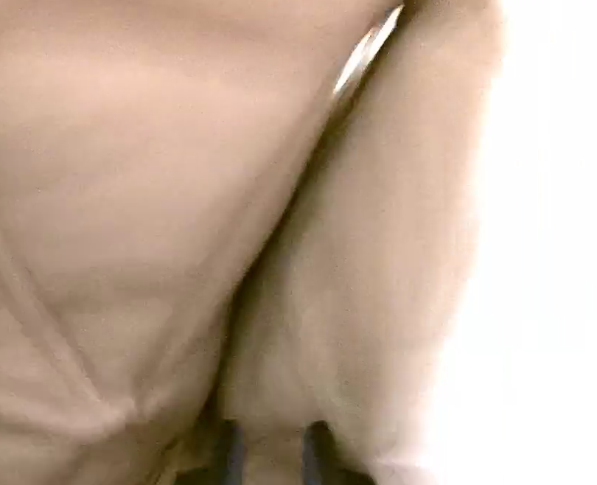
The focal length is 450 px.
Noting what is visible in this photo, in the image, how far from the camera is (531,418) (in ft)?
0.242

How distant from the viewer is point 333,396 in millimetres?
109

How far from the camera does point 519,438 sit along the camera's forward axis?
0.245 ft

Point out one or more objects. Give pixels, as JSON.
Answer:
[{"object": "jacket", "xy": [131, 150]}]

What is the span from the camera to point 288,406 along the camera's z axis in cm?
11.8

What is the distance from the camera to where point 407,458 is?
91mm

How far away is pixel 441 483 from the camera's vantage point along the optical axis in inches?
3.35

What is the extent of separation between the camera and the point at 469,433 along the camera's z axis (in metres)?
0.082
